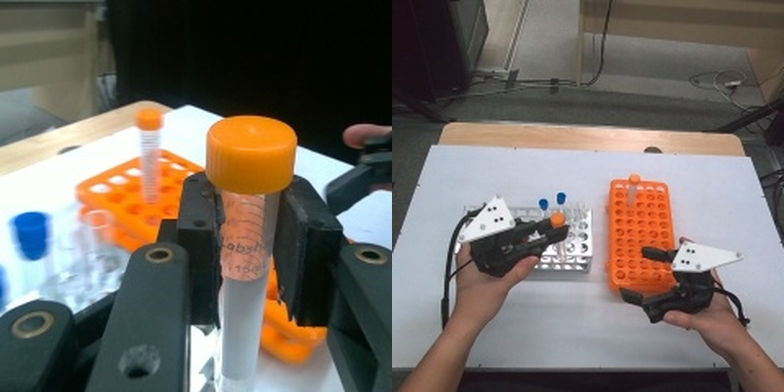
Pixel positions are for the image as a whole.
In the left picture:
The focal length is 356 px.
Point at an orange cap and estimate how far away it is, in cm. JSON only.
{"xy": [250, 154], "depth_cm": 8.0}
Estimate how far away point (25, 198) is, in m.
0.380
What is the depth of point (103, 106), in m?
1.871
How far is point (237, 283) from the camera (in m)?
0.101
